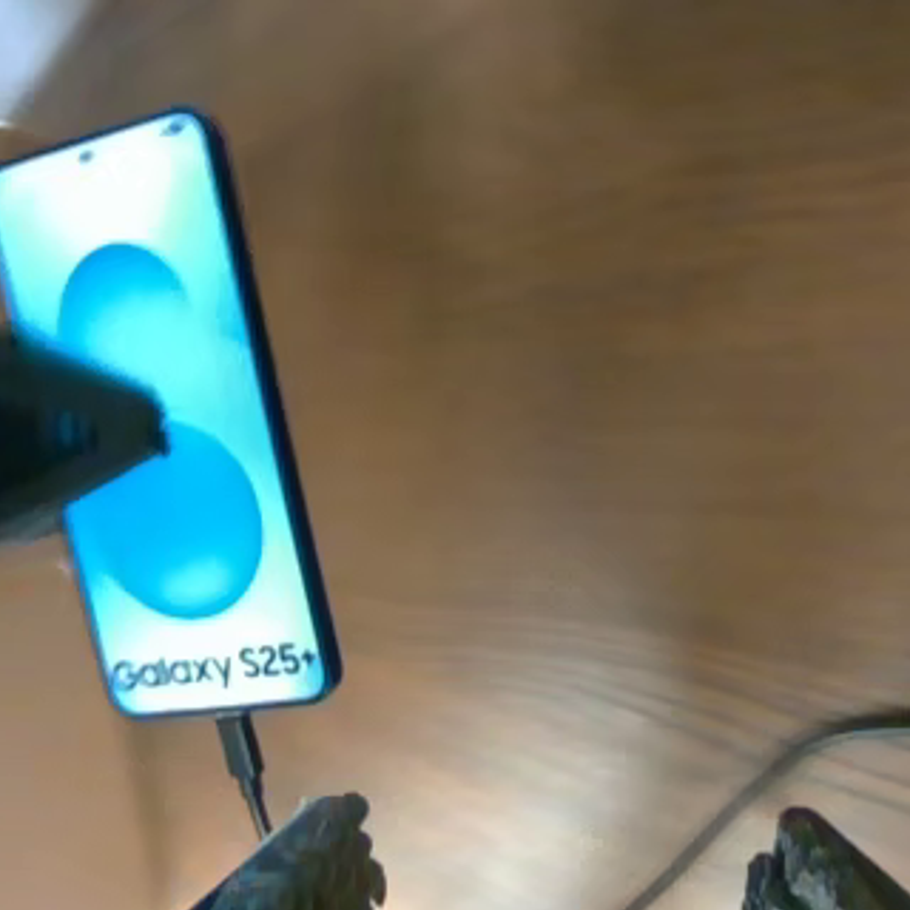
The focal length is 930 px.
How do I reposition the tool tip sideways and up or down so it's aimed at the phone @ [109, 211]? (in cm)
Left: 12.3 centimetres, up: 4.2 centimetres.
Tell me the along-axis distance from the gripper's tips to the phone. (in cm)
18.0 centimetres.
